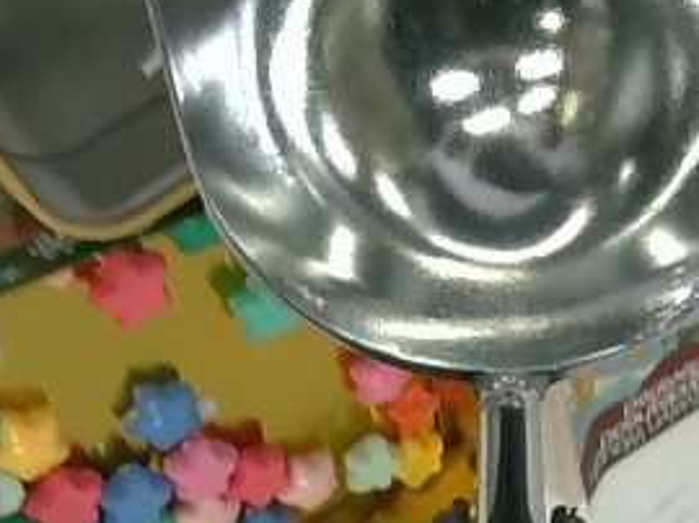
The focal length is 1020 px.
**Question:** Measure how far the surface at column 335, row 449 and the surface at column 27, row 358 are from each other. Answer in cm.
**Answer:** Around 12.0 centimetres.

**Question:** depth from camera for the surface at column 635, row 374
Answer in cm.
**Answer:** Around 42.5 centimetres.

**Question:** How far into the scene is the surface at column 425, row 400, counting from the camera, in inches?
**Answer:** Around 15.1 inches.

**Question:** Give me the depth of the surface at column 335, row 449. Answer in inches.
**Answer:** Around 15.1 inches.

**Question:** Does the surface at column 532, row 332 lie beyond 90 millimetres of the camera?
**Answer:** Yes.

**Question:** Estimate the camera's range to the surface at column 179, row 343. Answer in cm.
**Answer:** Around 33.4 centimetres.

